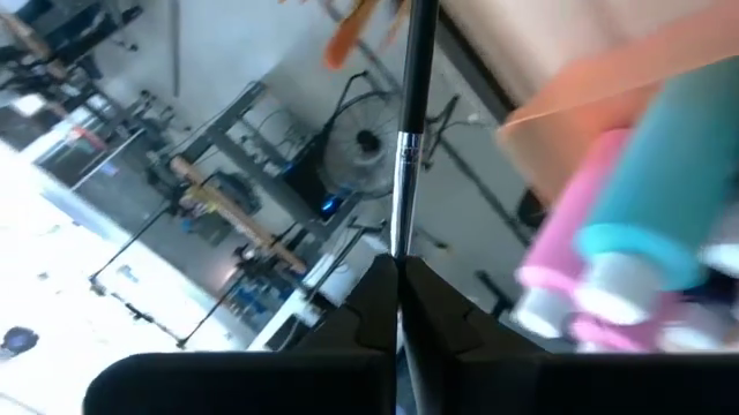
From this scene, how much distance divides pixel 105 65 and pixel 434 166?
3.644 metres

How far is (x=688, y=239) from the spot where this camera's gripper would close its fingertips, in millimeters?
126

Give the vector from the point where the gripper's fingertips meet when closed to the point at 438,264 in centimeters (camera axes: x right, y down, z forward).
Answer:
(58.2, 46.2, 323.4)

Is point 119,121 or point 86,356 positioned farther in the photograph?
point 119,121

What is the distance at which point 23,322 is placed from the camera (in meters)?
2.965

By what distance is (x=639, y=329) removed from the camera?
0.784 feet

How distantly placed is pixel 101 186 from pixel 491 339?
3.940 meters

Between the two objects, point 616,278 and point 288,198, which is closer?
point 616,278

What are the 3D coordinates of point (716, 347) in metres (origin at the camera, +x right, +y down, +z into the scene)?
(0.229, 0.091, 0.246)

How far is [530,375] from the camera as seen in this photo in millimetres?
38

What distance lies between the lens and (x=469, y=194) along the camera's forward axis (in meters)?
2.134

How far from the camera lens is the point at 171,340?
10.644ft

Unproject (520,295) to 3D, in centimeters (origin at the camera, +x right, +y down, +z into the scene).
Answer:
(110.8, 63.5, 278.3)

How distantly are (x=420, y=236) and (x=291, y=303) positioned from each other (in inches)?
48.55

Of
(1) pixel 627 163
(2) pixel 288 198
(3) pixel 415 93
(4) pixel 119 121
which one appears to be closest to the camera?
(3) pixel 415 93

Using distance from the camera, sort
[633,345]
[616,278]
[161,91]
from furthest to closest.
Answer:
1. [161,91]
2. [633,345]
3. [616,278]

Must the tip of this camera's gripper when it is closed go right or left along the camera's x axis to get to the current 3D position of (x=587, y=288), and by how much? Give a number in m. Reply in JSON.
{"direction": "right", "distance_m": 0.087}

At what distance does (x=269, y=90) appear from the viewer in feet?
8.944

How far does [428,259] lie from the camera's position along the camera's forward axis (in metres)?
3.386

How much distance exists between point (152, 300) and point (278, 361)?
12.422ft

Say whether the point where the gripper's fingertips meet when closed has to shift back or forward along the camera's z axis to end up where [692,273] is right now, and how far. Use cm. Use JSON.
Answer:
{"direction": "forward", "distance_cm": 4.6}

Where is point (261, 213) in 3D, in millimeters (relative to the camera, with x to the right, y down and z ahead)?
(-918, 26, 3114)

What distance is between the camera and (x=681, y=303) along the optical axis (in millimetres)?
261

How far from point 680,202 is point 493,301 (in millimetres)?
3234

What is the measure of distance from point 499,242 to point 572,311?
2.227m

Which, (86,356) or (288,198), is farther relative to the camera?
(86,356)

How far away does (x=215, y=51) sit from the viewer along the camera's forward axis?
2785 millimetres
